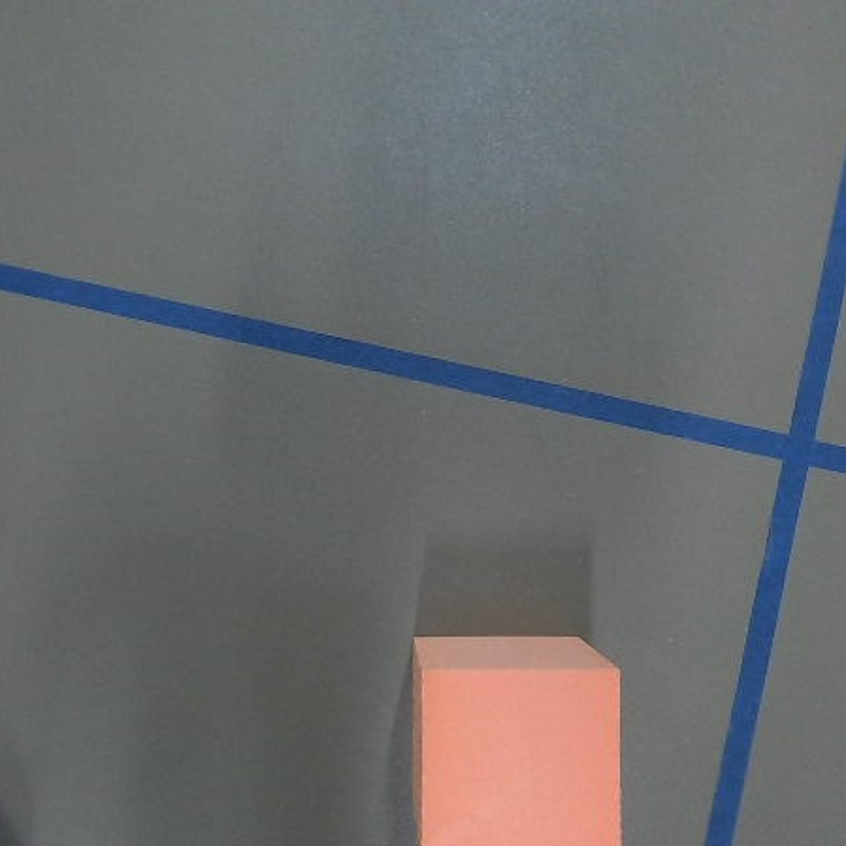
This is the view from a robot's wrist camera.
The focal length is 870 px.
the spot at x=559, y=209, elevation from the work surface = 0 cm
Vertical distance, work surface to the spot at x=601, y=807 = 6 cm
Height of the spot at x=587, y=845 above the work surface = 6 cm
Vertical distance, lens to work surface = 34 cm
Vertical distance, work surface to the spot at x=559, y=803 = 6 cm
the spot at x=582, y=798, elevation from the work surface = 6 cm
